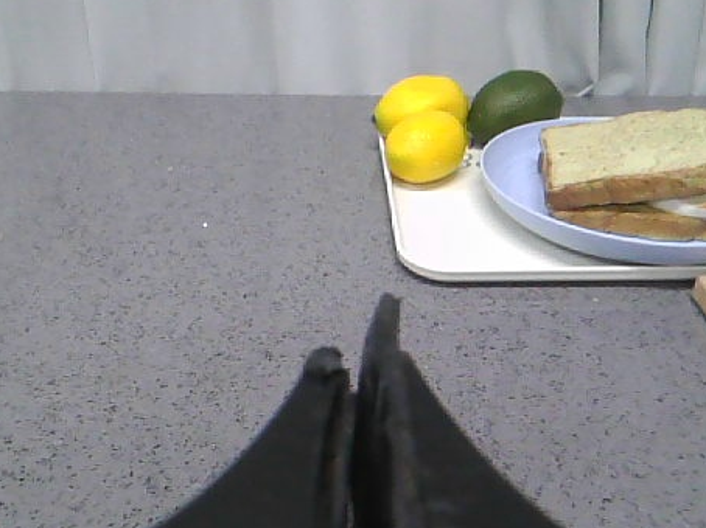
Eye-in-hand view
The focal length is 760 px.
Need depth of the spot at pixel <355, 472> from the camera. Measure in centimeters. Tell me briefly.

I'd estimate 11.0 centimeters.

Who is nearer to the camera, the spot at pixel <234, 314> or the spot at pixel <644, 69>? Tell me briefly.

The spot at pixel <234, 314> sits closer.

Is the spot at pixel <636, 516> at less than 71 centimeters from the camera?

yep

